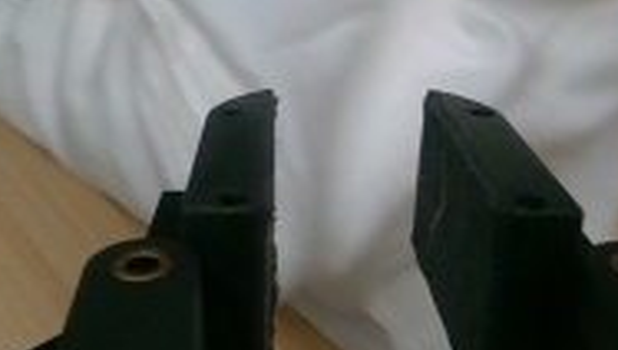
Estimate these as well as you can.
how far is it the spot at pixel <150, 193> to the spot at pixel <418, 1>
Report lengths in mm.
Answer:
91 millimetres
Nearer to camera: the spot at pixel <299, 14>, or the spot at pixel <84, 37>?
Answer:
The spot at pixel <299, 14>
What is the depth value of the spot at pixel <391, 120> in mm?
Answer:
162 millimetres
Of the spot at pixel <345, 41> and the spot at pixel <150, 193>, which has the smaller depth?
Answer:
The spot at pixel <345, 41>
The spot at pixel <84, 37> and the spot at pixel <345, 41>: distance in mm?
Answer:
87 millimetres
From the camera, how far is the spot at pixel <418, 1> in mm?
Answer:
169 millimetres
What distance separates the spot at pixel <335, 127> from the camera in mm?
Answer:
165 millimetres
